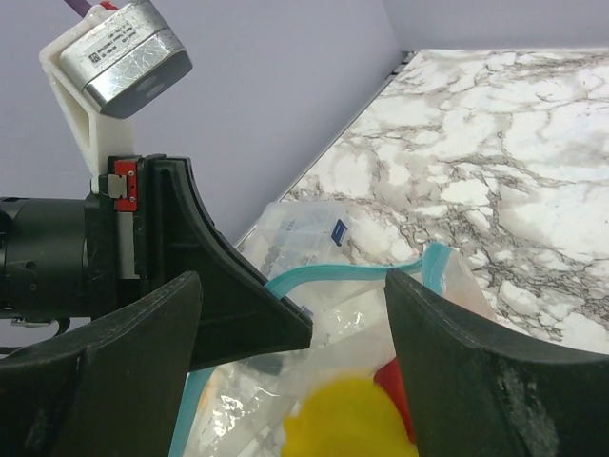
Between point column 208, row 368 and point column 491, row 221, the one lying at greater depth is point column 491, row 221.
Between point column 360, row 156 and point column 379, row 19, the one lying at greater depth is point column 379, row 19.
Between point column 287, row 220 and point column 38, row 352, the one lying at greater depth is point column 287, row 220.
